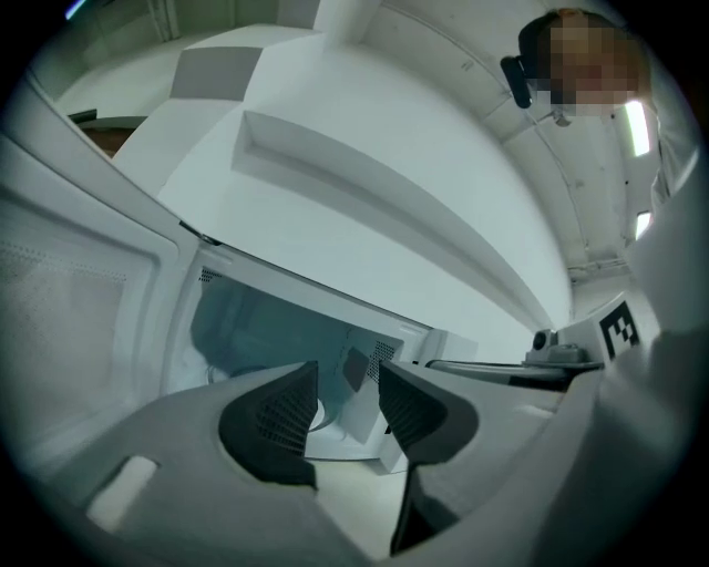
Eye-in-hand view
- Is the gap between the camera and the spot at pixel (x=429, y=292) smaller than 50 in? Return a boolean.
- true
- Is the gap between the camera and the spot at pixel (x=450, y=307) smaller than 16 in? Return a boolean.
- false
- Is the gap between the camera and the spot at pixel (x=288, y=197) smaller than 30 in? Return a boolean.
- true
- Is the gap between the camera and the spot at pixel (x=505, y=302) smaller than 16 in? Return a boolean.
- false
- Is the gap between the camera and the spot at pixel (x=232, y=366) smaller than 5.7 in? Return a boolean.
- false
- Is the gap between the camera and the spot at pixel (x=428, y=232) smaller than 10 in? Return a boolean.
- false
